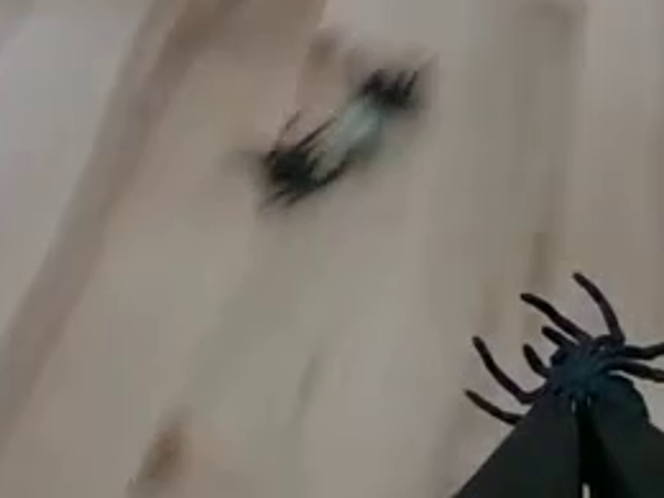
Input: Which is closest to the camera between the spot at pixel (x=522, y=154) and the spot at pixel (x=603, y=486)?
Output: The spot at pixel (x=603, y=486).
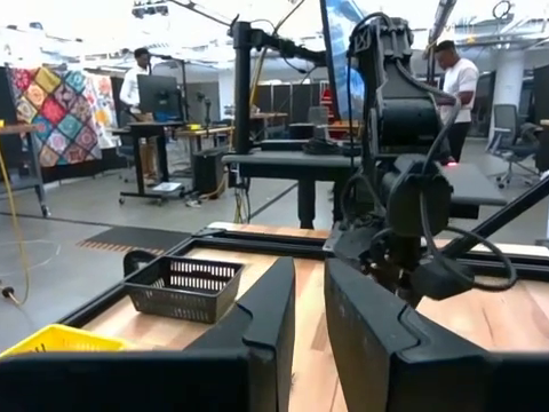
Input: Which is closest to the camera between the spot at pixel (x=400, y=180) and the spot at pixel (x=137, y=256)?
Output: The spot at pixel (x=400, y=180).
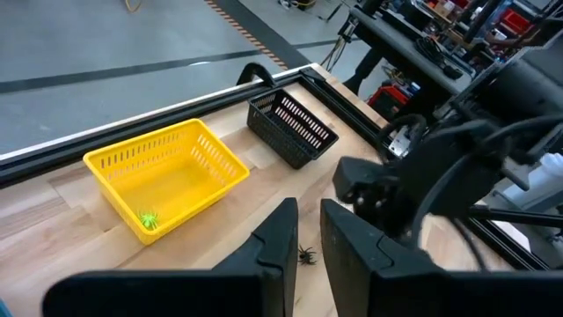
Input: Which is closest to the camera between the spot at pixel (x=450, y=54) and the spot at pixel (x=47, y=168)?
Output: The spot at pixel (x=47, y=168).
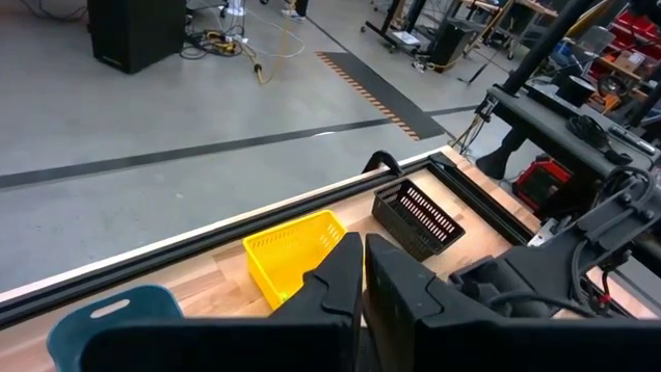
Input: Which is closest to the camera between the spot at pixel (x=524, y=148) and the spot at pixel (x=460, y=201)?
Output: The spot at pixel (x=460, y=201).
